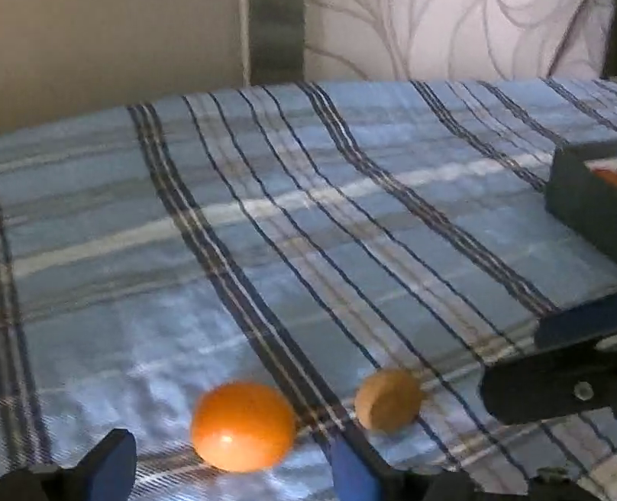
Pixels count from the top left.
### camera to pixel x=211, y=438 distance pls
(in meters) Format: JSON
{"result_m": 0.171}

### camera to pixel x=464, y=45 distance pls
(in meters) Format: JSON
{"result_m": 0.663}

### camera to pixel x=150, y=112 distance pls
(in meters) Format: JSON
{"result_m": 0.350}

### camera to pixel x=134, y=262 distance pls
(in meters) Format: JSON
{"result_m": 0.275}

